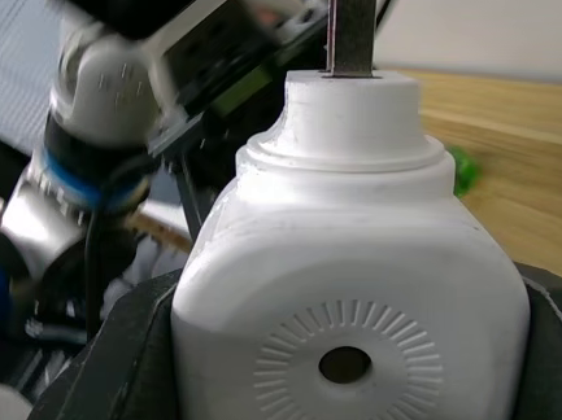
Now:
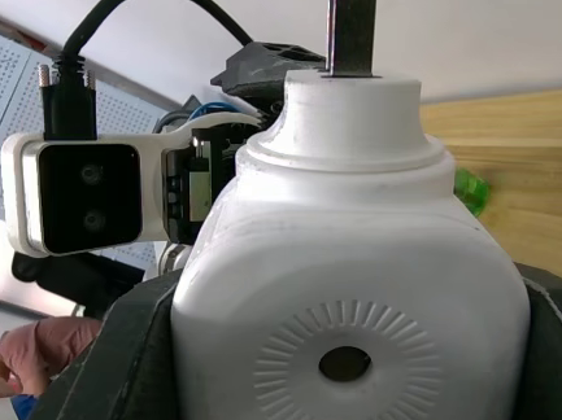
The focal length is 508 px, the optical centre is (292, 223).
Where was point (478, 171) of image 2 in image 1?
[469, 151]
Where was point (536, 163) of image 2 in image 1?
[532, 156]
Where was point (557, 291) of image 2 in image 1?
on the gripper
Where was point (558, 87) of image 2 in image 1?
out of view
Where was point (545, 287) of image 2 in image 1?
on the gripper
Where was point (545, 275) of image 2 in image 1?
on the gripper
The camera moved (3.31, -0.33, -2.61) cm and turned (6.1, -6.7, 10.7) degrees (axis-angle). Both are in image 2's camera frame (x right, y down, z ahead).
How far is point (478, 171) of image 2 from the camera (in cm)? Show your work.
Same point in image 1: (469, 151)
Lens distortion: small
Without the rotation = (469, 151) rotated by (-6.1, 6.7, -10.7) degrees = (523, 165)
Parallax in x = 523 − 478 = 45 px
Pixels from centre = 523 − 292 = 231 px
Depth = (focal length × move right − pixels from centre × move ahead) / parallax = (508 × 3.31 − 231 × (-2.61)) / 45 = (1681.48 − (-602.91)) / 45 = 2284.39 / 45 = 50.8 cm
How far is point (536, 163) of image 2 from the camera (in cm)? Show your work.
Same point in image 1: (532, 156)
Lens distortion: small
Without the rotation = (532, 156) rotated by (-6.1, 6.7, -10.7) degrees = (592, 157)
Parallax in x = 592 − 536 = 56 px
Pixels from centre = 592 − 292 = 300 px
Depth = (focal length × move right − pixels from centre × move ahead) / parallax = (508 × 3.31 − 300 × (-2.61)) / 56 = (1681.48 − (-783)) / 56 = 2464.48 / 56 = 44.0 cm
